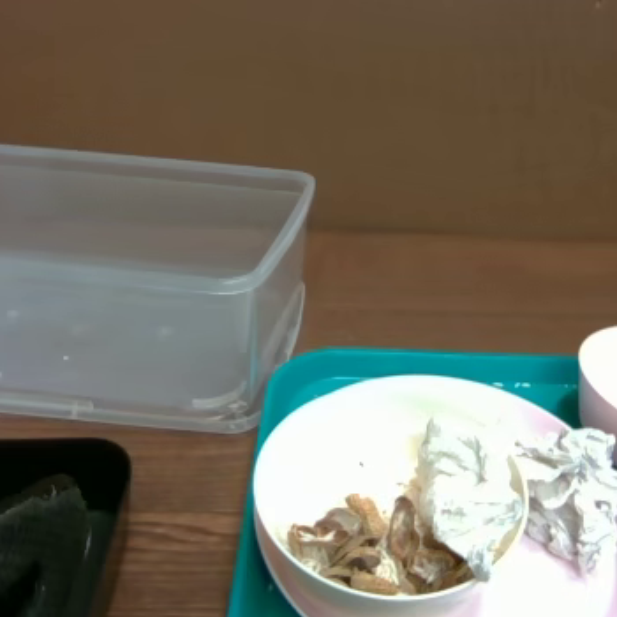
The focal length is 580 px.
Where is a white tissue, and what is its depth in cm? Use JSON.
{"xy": [580, 490], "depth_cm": 26.6}
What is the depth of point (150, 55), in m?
0.518
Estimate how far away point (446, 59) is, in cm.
53.0
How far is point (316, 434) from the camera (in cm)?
32.5
